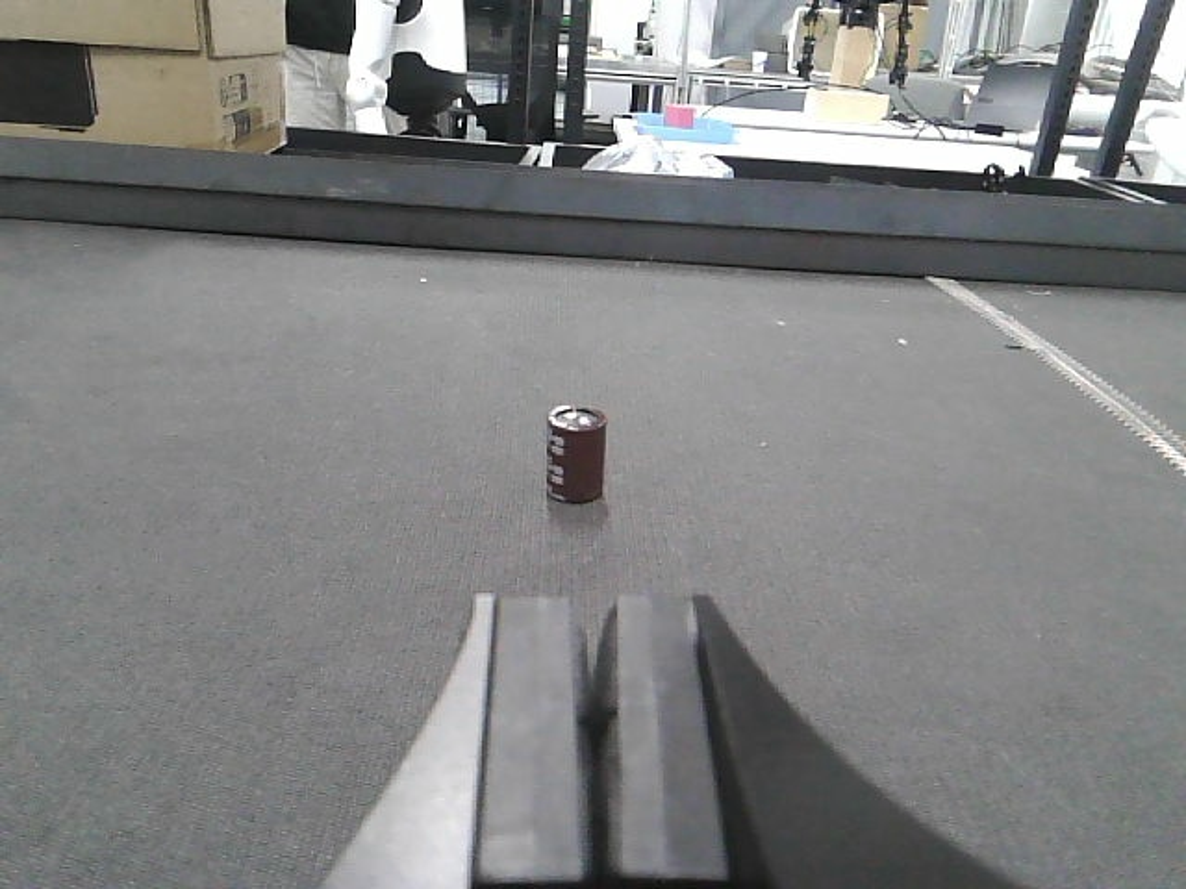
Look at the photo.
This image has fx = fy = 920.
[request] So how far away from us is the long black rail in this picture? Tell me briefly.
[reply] About 34.9 inches from the camera.
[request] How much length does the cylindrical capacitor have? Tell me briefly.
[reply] It's about 1.9 inches long.
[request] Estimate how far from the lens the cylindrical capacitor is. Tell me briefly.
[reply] Close to 17.6 inches.
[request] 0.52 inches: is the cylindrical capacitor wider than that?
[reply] Yes
